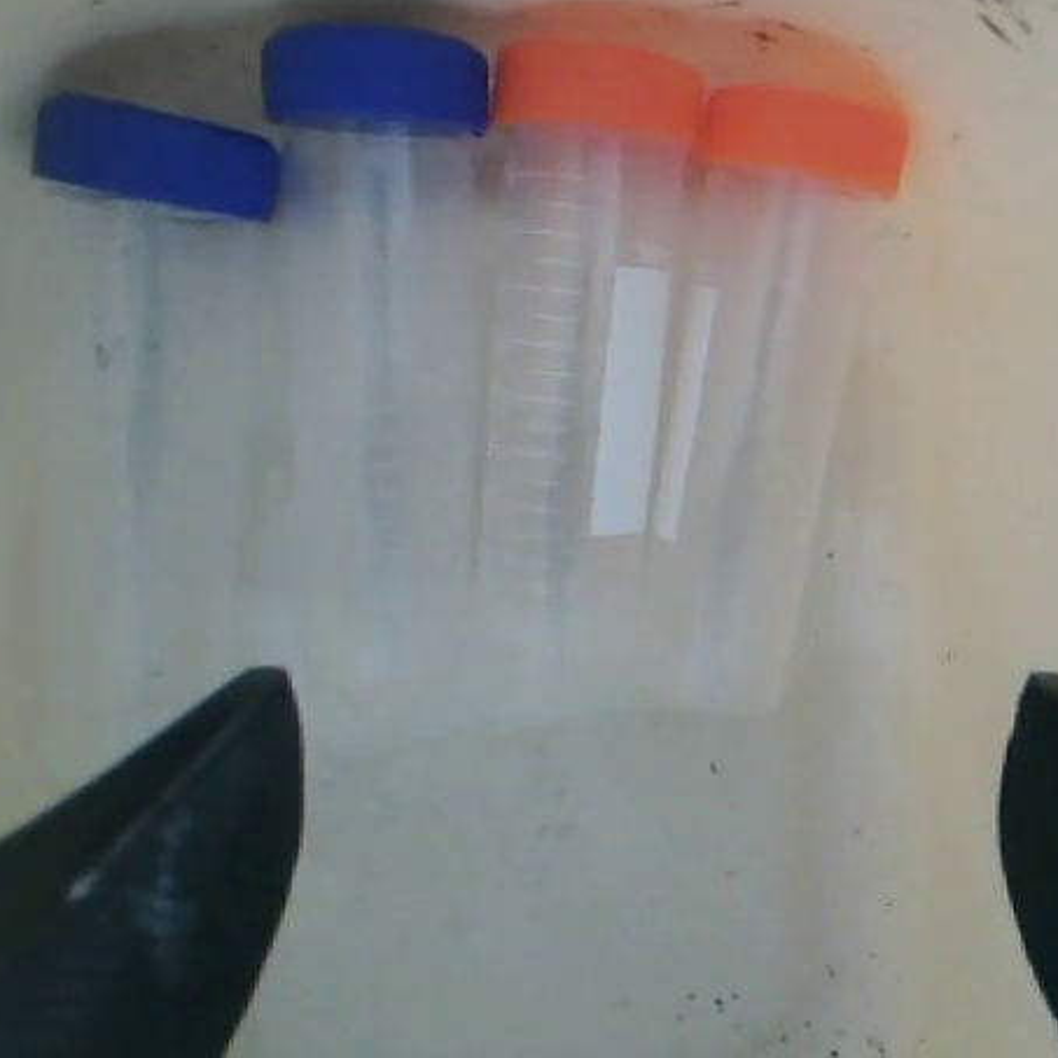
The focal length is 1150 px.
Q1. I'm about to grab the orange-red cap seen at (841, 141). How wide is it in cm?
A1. Something like 1.3 cm.

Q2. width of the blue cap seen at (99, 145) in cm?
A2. Somewhere near 1.3 cm.

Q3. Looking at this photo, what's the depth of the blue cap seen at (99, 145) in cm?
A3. Depth: 16.7 cm.

